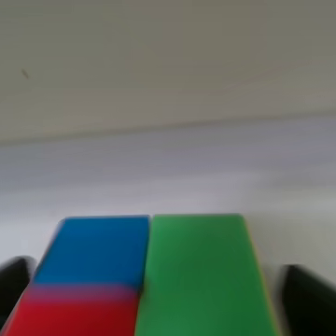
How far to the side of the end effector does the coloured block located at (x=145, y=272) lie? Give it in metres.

Left 0.004 m

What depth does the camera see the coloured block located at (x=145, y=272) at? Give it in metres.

Around 0.078 m

